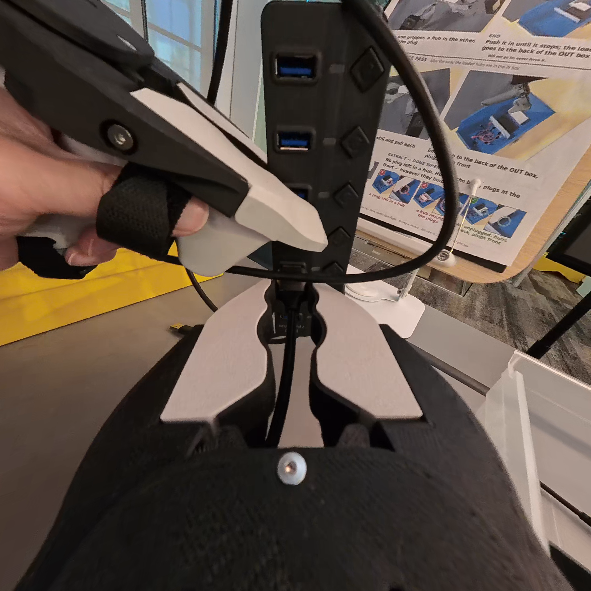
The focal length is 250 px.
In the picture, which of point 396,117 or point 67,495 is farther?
point 396,117

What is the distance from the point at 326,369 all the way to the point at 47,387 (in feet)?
0.836

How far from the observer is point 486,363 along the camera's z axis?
0.370 metres

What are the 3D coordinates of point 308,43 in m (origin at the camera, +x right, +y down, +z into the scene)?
(0.004, -0.084, 0.083)

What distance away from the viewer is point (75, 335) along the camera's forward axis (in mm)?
251

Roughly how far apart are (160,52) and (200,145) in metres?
3.333

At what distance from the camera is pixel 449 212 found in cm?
8.9

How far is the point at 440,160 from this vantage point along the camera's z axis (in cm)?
8.3

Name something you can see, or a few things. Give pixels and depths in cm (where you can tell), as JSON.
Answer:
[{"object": "hub", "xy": [323, 128], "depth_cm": 9.9}, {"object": "tabletop", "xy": [96, 367], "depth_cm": 22.8}, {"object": "clear bin", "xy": [550, 432]}, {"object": "loose gold-tipped plug", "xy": [179, 329]}, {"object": "black plug", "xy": [290, 289], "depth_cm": 13.2}, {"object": "sheet", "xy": [479, 128], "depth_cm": 28.2}]

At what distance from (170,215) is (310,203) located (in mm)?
63

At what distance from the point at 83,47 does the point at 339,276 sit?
10.9 centimetres

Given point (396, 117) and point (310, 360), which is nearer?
point (310, 360)

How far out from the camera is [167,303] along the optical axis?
12.68 inches

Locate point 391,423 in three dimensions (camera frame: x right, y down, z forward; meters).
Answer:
(0.024, 0.032, 0.063)

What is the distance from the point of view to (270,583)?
0.122 feet

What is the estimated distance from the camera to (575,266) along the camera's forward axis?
0.633 meters

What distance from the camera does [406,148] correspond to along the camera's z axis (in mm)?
317
